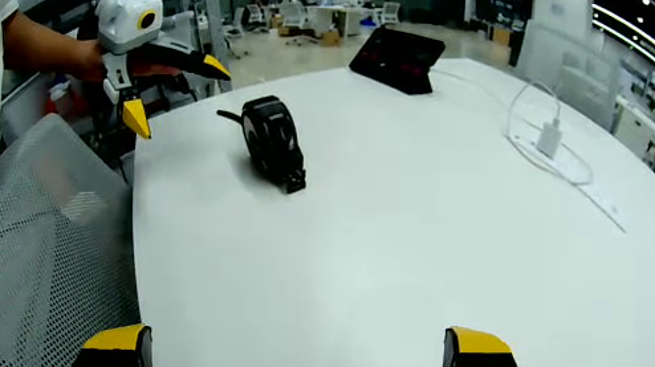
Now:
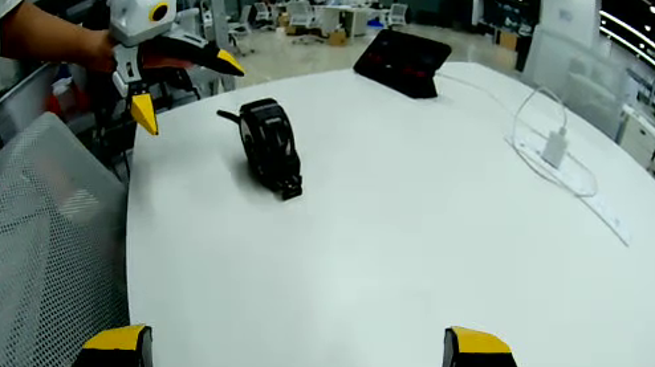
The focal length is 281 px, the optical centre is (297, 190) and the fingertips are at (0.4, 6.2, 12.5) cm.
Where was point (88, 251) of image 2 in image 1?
[92, 250]
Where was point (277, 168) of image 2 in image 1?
[281, 164]
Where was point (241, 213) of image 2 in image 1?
[245, 209]
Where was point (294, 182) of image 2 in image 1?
[298, 176]
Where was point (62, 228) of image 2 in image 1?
[67, 228]
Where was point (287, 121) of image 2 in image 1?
[289, 116]
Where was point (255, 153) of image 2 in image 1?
[258, 148]
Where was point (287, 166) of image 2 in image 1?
[290, 160]
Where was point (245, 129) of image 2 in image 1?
[249, 125]
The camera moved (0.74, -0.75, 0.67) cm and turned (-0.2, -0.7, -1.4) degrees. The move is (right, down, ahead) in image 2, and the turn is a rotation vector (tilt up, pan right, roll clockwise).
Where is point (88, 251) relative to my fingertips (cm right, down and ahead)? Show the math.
Same point in image 1: (92, 250)
Lens distortion: too large to triangulate
Depth by eye ≈ 23.6 cm
Right of the camera ≈ -22.6 cm
Down from the camera ≈ 6.5 cm
Offset = (right, down, depth) − fingertips = (-22.6, 6.5, 23.6) − (0.4, 6.2, 12.5) = (-23.0, 0.3, 11.1) cm
Between the fingers? no
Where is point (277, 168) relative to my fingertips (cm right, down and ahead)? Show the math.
Same point in image 1: (281, 164)
Lens distortion: small
With the camera's turn undone = (281, 164) rotated by (0.2, 0.7, 1.4) degrees = (285, 163)
Parallax in x = 285 − 277 = 8 px, too small to triangulate
Depth by eye ≈ 29.7 cm
Right of the camera = (x − centre x) × depth ÷ focal length = (277 − 297) × 29.7 ÷ 281 = -2.1 cm
Down from the camera = (y − centre y) × depth ÷ focal length = (168 − 190) × 29.7 ÷ 281 = -2.3 cm
Offset = (right, down, depth) − fingertips = (-2.1, -2.3, 29.7) − (0.4, 6.2, 12.5) = (-2.5, -8.5, 17.2) cm
Between the fingers? no
